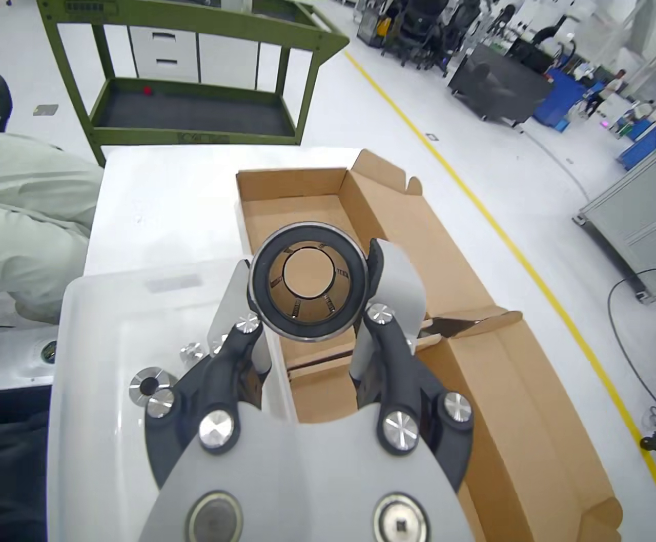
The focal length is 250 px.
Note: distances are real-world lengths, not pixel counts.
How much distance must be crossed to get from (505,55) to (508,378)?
4.00 metres

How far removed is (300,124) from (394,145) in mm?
1383

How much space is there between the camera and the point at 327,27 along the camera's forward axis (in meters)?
0.71

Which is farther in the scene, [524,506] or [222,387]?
[524,506]

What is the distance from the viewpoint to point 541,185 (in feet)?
7.76

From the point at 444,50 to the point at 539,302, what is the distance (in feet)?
13.01

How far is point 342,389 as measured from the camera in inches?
12.89

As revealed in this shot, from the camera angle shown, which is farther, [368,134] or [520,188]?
[520,188]

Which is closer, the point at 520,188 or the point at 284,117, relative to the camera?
the point at 284,117

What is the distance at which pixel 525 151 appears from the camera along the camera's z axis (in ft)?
9.20

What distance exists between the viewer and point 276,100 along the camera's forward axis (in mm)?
1049

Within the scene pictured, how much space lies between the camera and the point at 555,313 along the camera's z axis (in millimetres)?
1387

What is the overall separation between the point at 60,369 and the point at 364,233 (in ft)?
1.41

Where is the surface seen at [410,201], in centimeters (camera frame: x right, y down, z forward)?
(21.2, -14.3, 58.9)

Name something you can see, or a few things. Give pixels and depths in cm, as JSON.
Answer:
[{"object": "pale label", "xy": [171, 283], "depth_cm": 28.6}, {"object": "tub", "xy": [87, 318], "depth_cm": 25.6}]

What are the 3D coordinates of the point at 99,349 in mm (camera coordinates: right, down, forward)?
(-271, 108, 285)

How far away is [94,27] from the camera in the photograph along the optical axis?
64.8cm

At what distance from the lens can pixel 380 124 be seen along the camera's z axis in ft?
6.87
